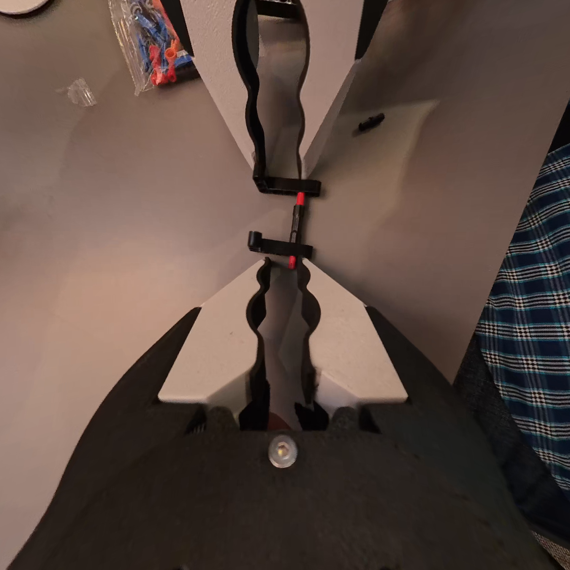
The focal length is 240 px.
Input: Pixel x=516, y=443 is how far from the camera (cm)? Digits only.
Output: 16.3
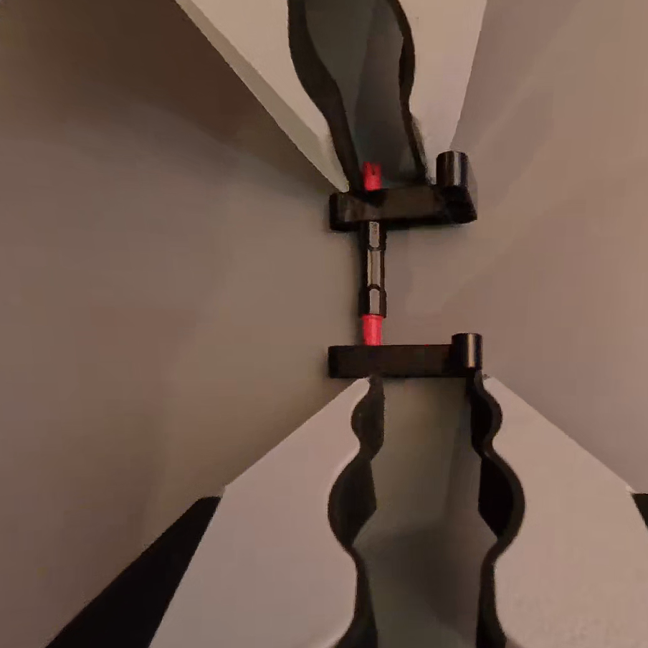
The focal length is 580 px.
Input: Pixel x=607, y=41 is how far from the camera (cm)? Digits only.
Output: 15.6
